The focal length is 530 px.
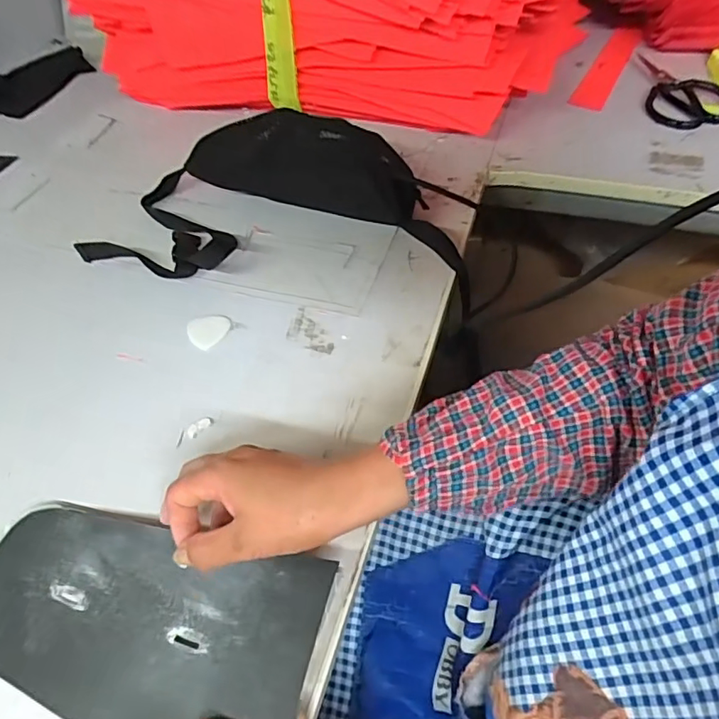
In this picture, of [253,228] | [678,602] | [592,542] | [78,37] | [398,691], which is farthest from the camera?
[78,37]

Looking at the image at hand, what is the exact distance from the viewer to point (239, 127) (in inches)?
23.33

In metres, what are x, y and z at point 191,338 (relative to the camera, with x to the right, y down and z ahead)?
(-0.163, -0.020, 0.517)

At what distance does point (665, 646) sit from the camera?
0.249 metres

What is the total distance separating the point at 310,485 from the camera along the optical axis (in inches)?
12.39

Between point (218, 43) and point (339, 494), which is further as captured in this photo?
point (218, 43)

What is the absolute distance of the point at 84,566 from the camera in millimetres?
371

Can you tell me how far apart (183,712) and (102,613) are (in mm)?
87

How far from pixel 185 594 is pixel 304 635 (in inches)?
3.37

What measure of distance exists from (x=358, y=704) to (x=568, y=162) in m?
0.605

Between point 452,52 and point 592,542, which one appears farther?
point 452,52

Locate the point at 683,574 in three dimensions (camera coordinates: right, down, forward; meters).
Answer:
(0.146, 0.097, 0.240)

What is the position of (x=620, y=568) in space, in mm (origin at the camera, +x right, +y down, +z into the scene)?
(135, 108, 275)

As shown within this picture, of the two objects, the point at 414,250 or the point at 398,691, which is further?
the point at 414,250

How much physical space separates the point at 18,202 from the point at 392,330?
53.6cm

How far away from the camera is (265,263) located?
0.575 meters

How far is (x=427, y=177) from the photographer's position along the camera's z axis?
2.125 ft

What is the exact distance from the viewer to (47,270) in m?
0.618

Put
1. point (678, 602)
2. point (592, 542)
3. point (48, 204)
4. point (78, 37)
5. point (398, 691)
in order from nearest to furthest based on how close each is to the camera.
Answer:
1. point (678, 602)
2. point (592, 542)
3. point (398, 691)
4. point (48, 204)
5. point (78, 37)

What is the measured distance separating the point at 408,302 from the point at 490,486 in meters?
0.243

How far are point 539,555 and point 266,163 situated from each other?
46.8cm

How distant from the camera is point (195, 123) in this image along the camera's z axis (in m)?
0.747

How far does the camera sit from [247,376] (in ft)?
1.588
